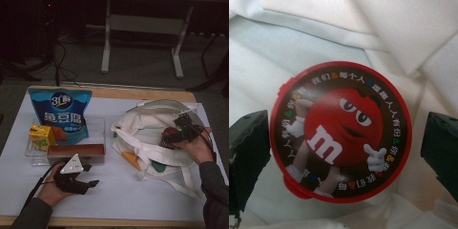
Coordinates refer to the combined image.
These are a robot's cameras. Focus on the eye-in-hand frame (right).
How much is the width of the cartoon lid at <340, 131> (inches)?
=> 2.3 inches.
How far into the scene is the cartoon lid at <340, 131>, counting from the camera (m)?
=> 0.086 meters.
